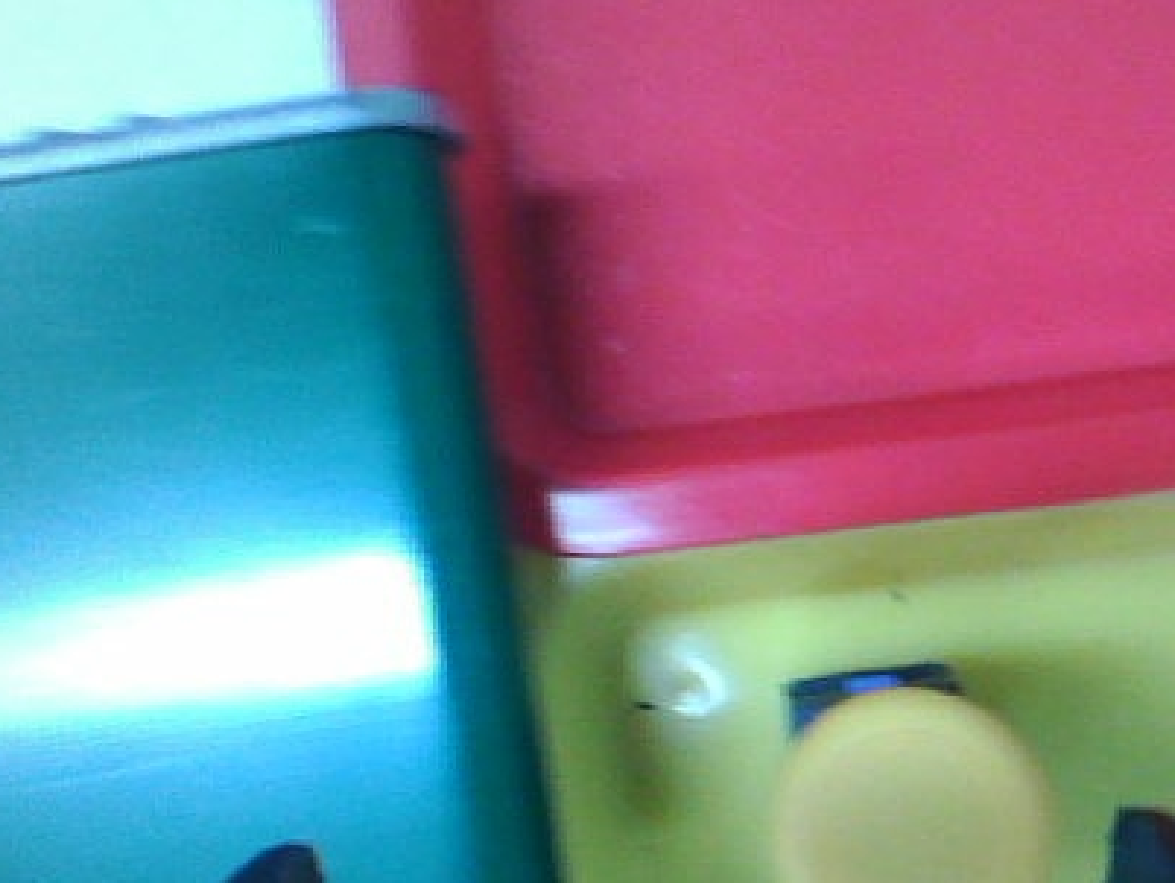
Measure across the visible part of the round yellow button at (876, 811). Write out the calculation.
Real span ≈ 3.6 cm
Opposite edges: (776, 811), (1050, 811)
Apparent span = 1050 − 776 = 274 px
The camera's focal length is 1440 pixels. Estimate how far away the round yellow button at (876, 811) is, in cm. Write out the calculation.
Distance from the camera = focal length × real span / apparent span = 1440 × 3.6 / 274 = 18.9 cm
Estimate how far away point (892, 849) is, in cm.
19.2
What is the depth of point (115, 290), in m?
0.20
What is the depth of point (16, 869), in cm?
20.3
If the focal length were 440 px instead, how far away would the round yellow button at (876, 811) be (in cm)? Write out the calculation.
Distance from the camera = focal length × real span / apparent span = 440 × 3.6 / 274 = 5.8 cm
